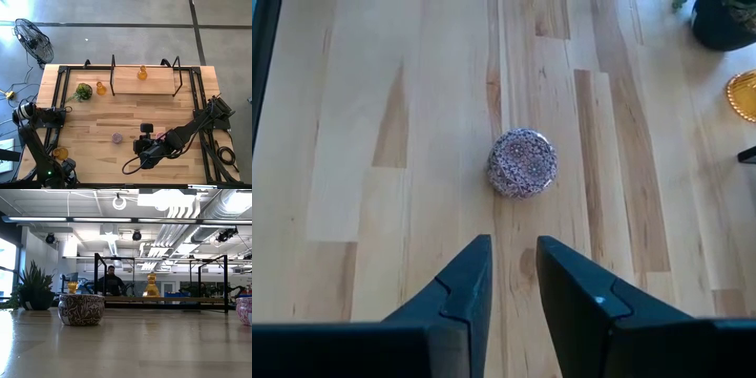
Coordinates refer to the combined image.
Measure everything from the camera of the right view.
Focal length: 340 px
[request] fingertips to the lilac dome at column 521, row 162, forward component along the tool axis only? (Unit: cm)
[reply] 19.9 cm along the approach axis.
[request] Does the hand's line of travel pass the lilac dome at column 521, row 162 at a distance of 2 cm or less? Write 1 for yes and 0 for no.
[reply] 0
